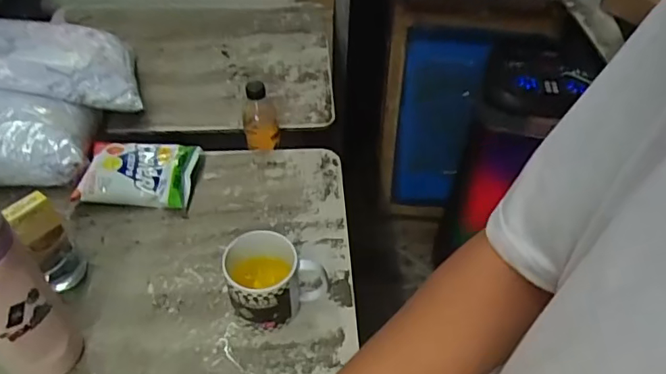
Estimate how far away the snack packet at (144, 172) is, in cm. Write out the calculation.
Endpoints: (78, 182), (191, 191)
Physical size ≈ 16.5 cm
Apparent size = sqrt((191 - 78)^2 + (191 - 182)^2) = 113 px
Focal length ≈ 540 px
Depth = focal length * physical size / apparent size = 540 * 16.5 / 113 = 78.8 cm
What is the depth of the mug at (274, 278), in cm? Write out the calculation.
Endpoints: (224, 277), (327, 278)
Physical size ≈ 12.2 cm
Apparent size = sqrt((327 - 224)^2 + (278 - 277)^2) = 103 px
Depth = focal length * physical size / apparent size = 540 * 12.2 / 103 = 64.0 cm
